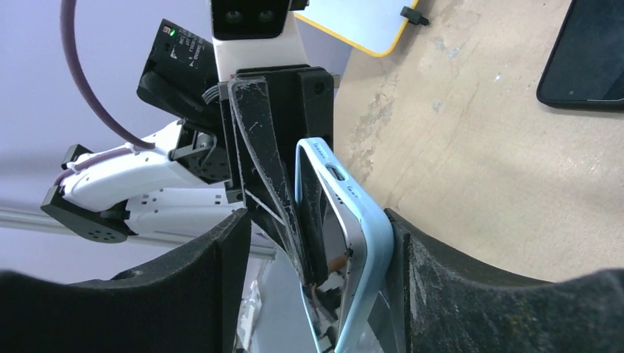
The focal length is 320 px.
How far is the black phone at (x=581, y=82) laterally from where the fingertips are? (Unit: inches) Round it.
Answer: 8 inches right
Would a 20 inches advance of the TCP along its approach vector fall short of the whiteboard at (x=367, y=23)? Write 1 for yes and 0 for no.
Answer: 0
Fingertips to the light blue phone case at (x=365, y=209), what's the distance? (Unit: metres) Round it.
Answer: about 0.04 metres
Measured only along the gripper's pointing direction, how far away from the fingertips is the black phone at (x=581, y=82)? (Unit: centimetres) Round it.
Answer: about 13 centimetres
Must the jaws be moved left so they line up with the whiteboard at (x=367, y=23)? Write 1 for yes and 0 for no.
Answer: 0
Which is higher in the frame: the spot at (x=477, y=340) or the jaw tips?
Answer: the jaw tips
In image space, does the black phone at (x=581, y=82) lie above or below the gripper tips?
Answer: above
